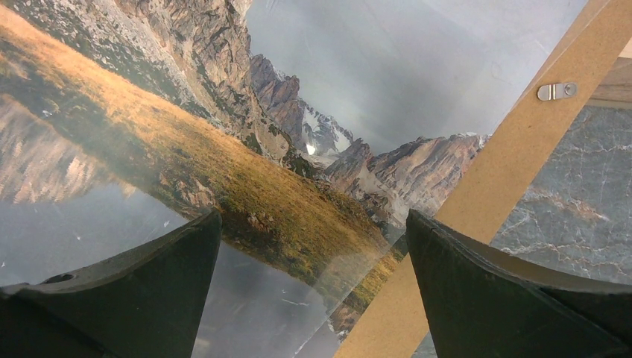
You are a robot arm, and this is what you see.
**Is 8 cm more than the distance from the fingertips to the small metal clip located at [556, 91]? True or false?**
False.

